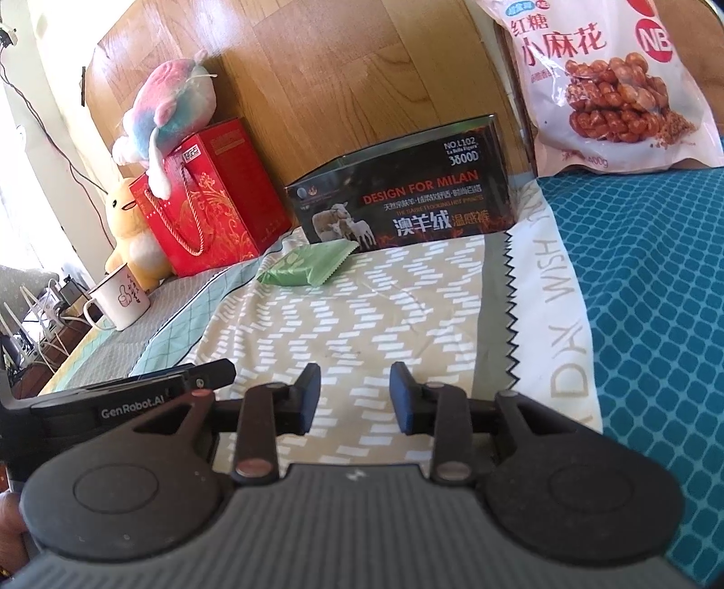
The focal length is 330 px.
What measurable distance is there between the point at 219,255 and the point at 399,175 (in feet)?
1.094

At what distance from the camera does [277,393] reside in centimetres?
9.5

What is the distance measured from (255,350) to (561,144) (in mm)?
335

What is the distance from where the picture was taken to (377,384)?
0.168m

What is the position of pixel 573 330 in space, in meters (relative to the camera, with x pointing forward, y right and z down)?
(0.131, 0.102, 0.018)

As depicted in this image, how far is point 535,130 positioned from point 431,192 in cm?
16.0

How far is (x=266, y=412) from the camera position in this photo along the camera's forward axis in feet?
0.257

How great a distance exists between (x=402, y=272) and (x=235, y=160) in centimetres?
31.6

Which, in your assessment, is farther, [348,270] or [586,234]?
[348,270]

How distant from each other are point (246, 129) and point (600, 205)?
0.474 m

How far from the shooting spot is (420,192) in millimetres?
258

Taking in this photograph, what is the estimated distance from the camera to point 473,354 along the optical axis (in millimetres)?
156

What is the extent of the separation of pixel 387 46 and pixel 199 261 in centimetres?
41.9

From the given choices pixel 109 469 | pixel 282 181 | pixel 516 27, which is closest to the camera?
pixel 109 469

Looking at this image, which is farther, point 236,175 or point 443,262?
point 236,175

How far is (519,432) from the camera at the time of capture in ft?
0.212

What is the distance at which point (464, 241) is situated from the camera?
0.250m

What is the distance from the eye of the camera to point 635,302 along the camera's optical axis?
0.395ft

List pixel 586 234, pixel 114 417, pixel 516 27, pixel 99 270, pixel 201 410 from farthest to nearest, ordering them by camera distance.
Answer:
pixel 99 270, pixel 516 27, pixel 586 234, pixel 114 417, pixel 201 410

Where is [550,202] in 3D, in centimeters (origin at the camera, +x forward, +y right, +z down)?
(23.5, 16.1, -7.2)

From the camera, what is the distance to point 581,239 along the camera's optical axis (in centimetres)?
18.5

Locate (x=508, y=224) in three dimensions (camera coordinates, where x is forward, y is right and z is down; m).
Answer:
(0.242, 0.122, -0.052)

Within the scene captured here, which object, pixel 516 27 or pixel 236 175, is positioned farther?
pixel 236 175
